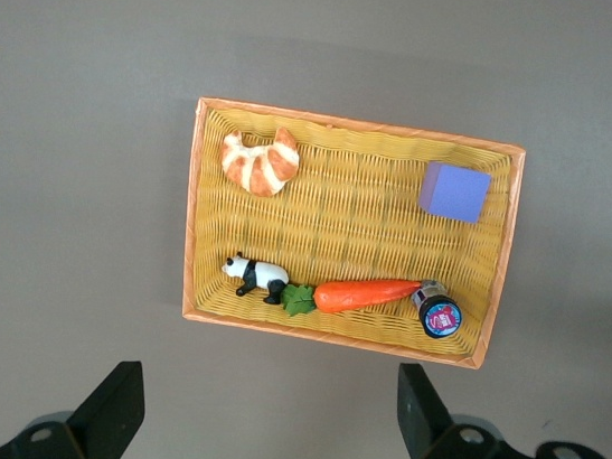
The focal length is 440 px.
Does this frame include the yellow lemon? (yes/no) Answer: no
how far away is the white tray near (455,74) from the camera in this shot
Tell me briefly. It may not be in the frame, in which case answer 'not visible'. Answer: not visible
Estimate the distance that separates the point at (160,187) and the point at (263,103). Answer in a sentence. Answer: In the real scene, the point at (160,187) and the point at (263,103) are separated by 18.4cm, point to point.
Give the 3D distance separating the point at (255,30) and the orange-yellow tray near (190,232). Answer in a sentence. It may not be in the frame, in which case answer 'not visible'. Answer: The actual distance between the point at (255,30) and the orange-yellow tray near (190,232) is close to 27.4cm.
